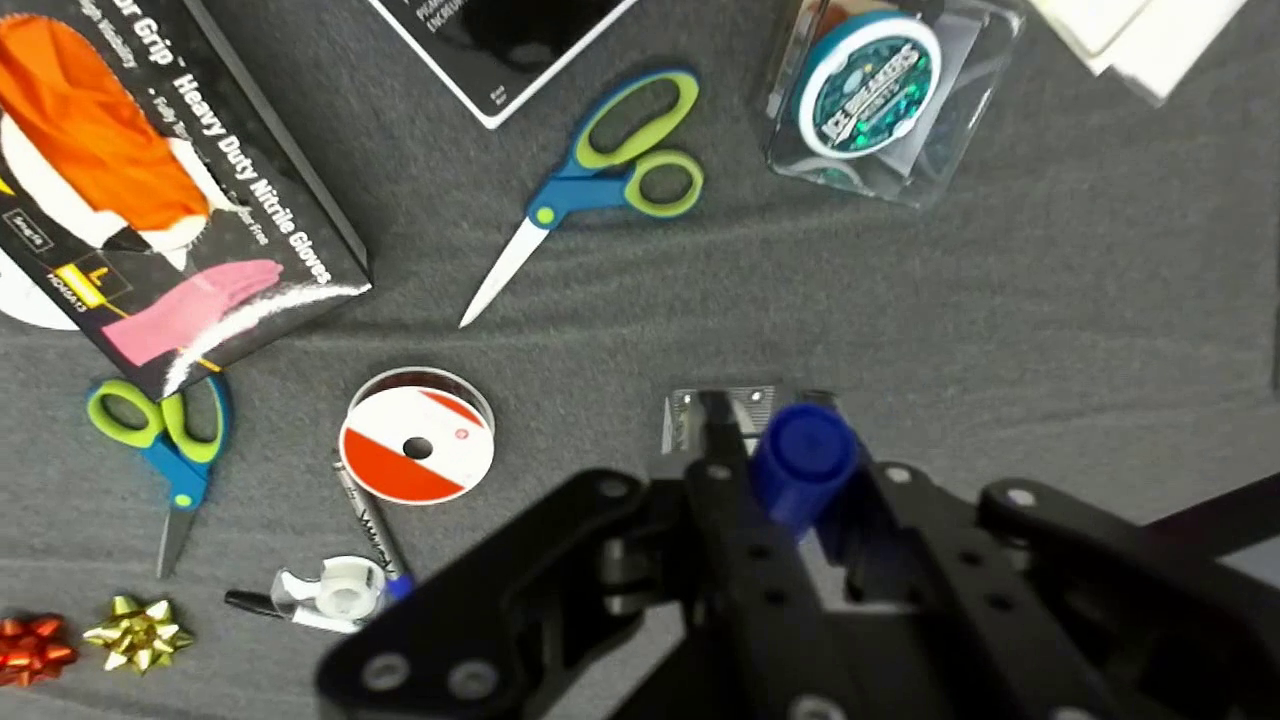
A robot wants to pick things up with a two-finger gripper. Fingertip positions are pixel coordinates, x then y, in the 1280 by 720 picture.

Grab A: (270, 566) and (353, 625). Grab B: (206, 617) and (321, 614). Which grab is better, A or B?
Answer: A

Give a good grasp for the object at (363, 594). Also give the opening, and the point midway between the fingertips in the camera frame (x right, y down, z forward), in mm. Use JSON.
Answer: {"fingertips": [[319, 564], [345, 631]], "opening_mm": 78, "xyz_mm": [-241, 185, 575]}

